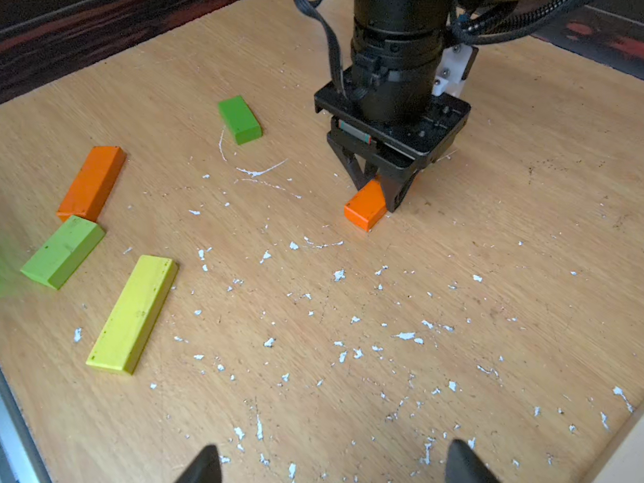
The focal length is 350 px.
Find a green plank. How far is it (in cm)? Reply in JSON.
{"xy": [234, 109], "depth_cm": 39.9}
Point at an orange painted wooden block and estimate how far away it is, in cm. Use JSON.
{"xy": [92, 185], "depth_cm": 34.0}
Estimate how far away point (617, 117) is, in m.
0.407
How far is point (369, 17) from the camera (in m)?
0.207
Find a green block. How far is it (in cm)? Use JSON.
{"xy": [57, 259], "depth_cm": 29.7}
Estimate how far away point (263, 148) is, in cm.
38.6
